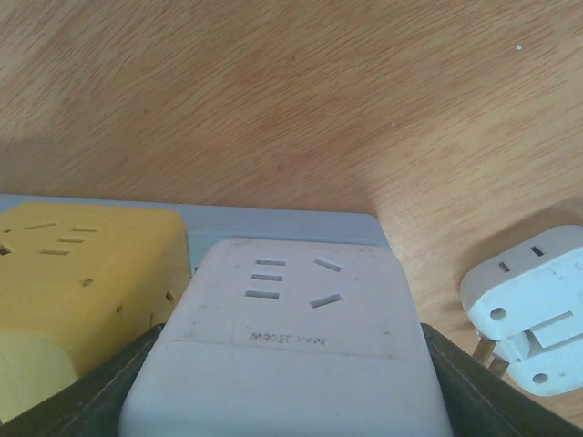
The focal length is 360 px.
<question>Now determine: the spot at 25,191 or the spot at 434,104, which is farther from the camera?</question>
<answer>Between the spot at 25,191 and the spot at 434,104, the object deeper in the scene is the spot at 25,191.</answer>
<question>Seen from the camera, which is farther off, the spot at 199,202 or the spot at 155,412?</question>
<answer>Of the spot at 199,202 and the spot at 155,412, the more remote from the camera is the spot at 199,202.</answer>
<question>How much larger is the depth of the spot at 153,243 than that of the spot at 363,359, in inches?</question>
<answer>The camera's distance to the spot at 153,243 is greater than its distance to the spot at 363,359 by 1.3 in.</answer>
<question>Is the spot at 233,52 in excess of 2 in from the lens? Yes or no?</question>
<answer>yes</answer>
